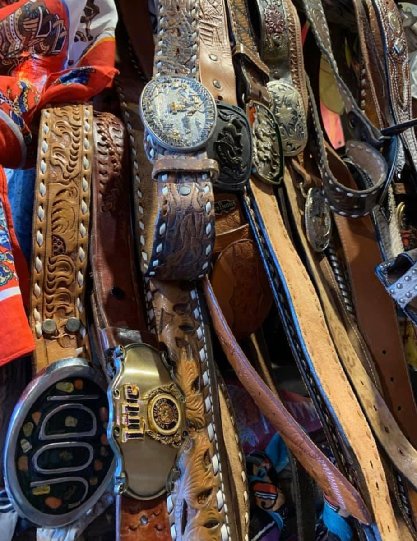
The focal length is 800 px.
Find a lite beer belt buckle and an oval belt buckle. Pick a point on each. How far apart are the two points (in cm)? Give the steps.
Lite beer belt buckle: pixel (145, 421), depth: about 48.5 cm
Oval belt buckle: pixel (59, 445), depth: about 49.1 cm
Offset across the image: about 5.6 cm
Depth offset = 49.1 - 48.5 = 0.6 cm
Straight-line distance = sqrt(offset across the image^2 + depth offset^2) = sqrt(5.6^2 + 0.6^2) = 5.6 cm
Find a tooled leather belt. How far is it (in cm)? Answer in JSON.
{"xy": [57, 321], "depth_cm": 52.5}
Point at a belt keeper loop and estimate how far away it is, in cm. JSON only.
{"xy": [183, 167], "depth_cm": 52.4}
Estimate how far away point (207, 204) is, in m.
0.522
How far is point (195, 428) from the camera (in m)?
0.521
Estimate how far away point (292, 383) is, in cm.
71.7
